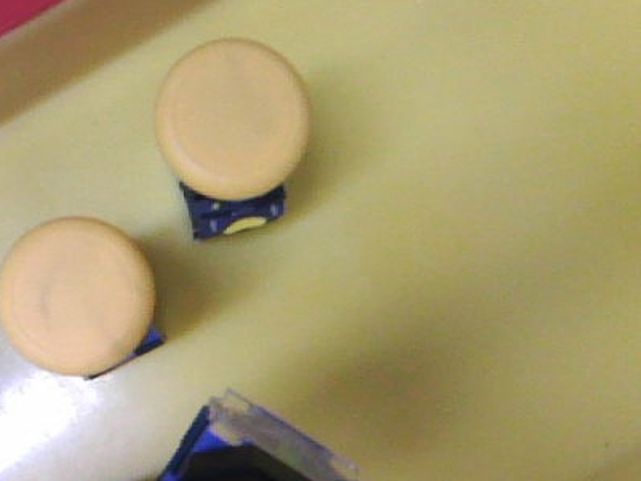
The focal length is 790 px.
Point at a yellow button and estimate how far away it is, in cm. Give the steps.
Pixel: (230, 112)
Opposite edges: (219, 40), (245, 198)
Span in pixels = sqrt((245 - 219)^2 + (198 - 40)^2) = 160 px
True span: about 3.9 cm
Depth = focal length * true span / span in pixels = 790 * 3.9 / 160 = 19.3 cm
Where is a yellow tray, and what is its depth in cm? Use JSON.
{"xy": [483, 301], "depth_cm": 26.8}
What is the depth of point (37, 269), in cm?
19.3
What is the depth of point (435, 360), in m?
0.267
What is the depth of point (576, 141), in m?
0.271
